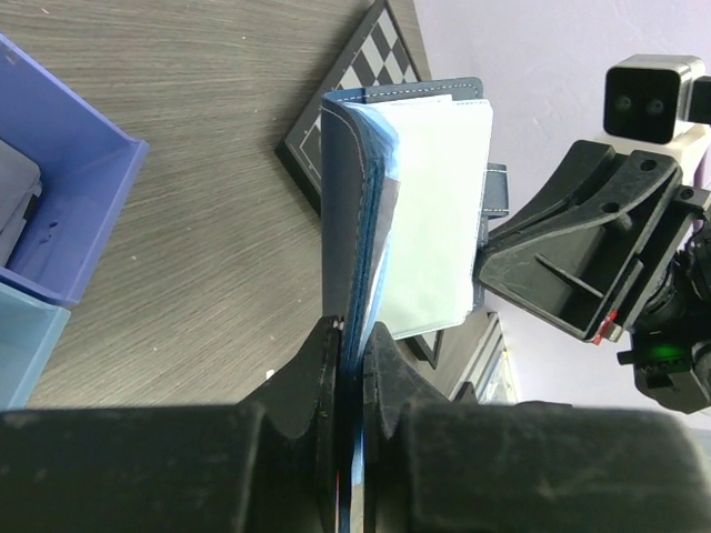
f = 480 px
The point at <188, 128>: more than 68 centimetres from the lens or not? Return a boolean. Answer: false
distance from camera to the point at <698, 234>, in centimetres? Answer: 28.8 centimetres
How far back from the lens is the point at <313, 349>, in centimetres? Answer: 11.2 centimetres
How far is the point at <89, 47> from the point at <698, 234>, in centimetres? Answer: 36.9 centimetres
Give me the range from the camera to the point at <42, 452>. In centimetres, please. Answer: 3.2 centimetres
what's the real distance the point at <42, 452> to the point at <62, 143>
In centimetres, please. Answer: 20.8 centimetres
